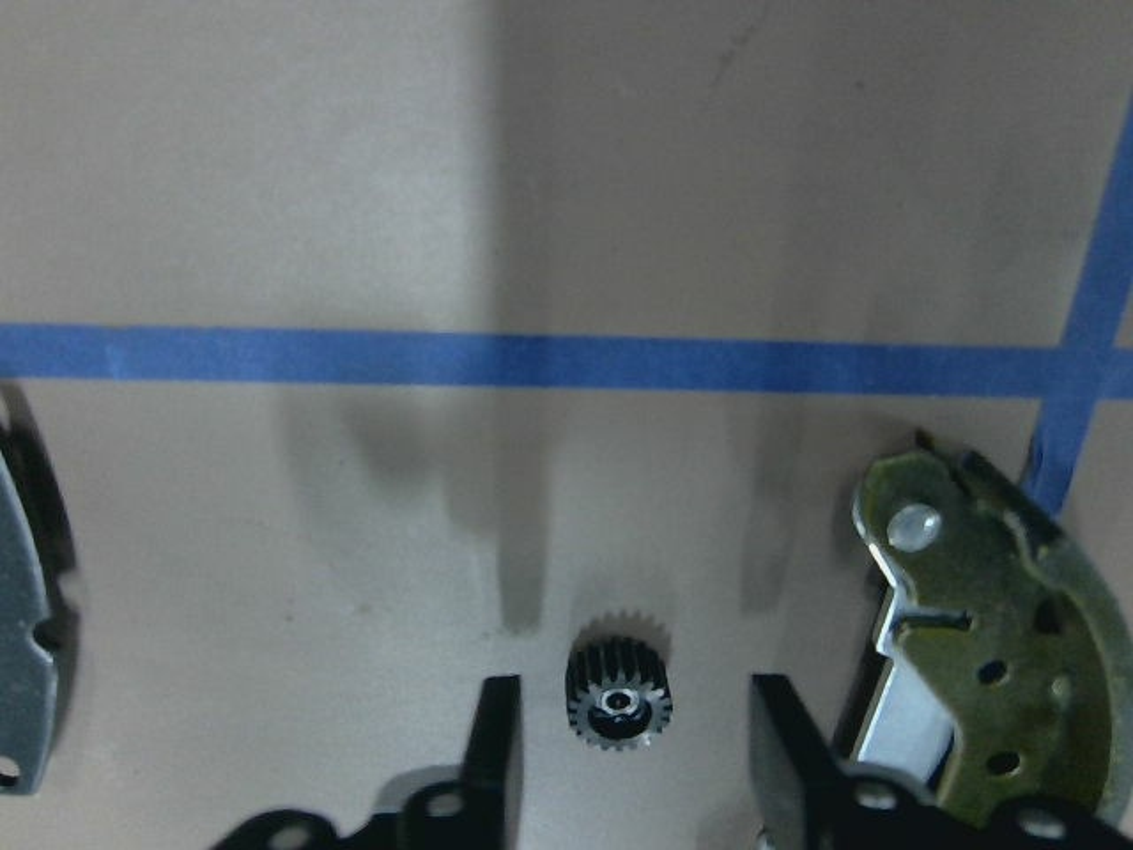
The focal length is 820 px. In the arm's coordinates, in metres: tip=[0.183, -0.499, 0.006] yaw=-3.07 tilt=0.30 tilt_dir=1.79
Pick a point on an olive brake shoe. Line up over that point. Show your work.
Olive brake shoe: at (992, 620)
Where the gripper would land: (631, 697)
Offset right in the picture ≈ 0.066 m
Offset up in the picture ≈ 0.021 m
Picture right, in the arm's axes = (cos(yaw), sin(yaw)) = (cos(-3.07), sin(-3.07)) = (-0.997, -0.072)
Picture up, in the arm's axes = (-sin(yaw), cos(yaw)) = (0.072, -0.997)
Move = offset right × picture right + offset up × picture up = 0.066 × (-0.997, -0.072) + 0.021 × (0.072, -0.997) = (-0.064, -0.026) m
Goal = tip + move = (0.183, -0.499) + (-0.064, -0.026) = (0.119, -0.525) m
Distance to move = √((-0.064)² + (-0.026)²) = 0.069 m
Lined up already (within 0.02 m)? 0.069 ≥ 0.02, so no
